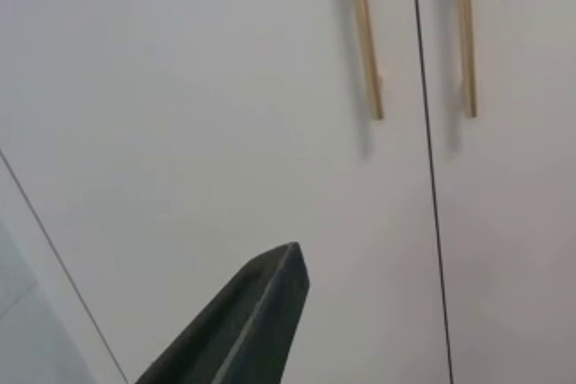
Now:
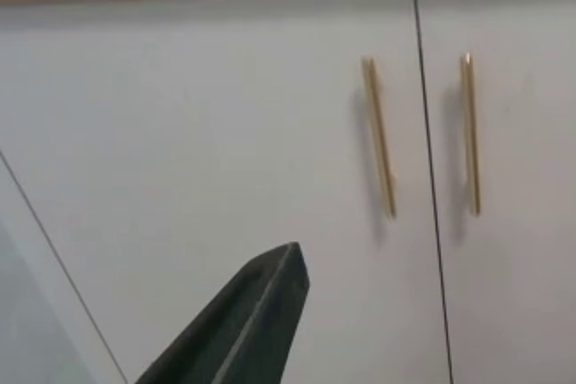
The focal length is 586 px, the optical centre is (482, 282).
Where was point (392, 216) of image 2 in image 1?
[379, 119]
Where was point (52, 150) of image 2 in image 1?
[0, 43]
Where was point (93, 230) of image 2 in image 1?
[51, 141]
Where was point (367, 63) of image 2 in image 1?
out of view
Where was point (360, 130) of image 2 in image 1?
[343, 21]
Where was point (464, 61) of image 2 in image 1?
out of view
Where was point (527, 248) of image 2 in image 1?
[528, 165]
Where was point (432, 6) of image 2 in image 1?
out of view
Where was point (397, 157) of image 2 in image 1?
[385, 54]
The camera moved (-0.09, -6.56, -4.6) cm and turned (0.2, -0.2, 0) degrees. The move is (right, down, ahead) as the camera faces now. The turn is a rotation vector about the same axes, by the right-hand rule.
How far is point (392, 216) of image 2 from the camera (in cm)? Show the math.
Match in image 1: (379, 119)
Lens distortion: small
Corrected for the turn = (379, 119) rotated by (-0.2, 0.2, 0) degrees = (381, 121)
Parallax in y = 121 - 216 = -95 px
Pixels from centre = 121 - 282 = -161 px
Depth = (focal length × move down - pixels from centre × move ahead) / parallax = (586 × (-6.56) - (-161) × (-4.6)) / (-95) = (-3844.16 - 740.6) / (-95) = -4584.76 / (-95) = 48.3 cm
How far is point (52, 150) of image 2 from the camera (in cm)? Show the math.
Match in image 1: (0, 43)
Lens distortion: too large to triangulate
Estimated depth ≈ 47.0 cm
